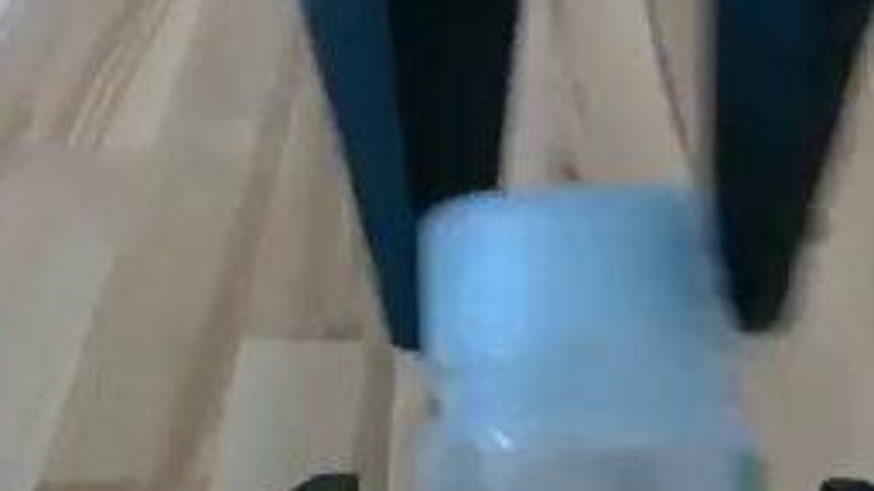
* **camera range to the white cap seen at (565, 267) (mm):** 102
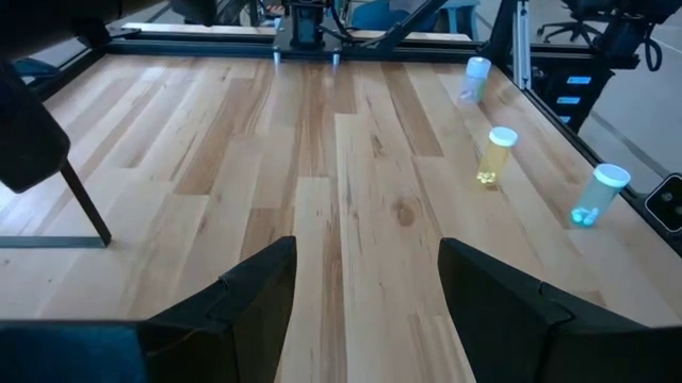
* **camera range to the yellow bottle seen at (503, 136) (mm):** 350
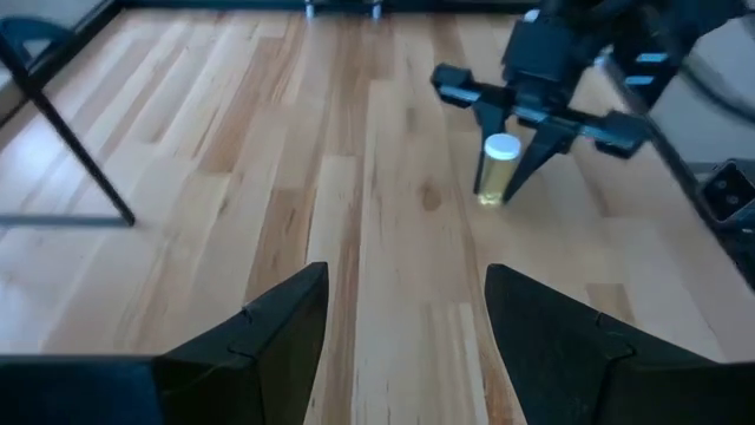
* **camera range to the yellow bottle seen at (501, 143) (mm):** 319
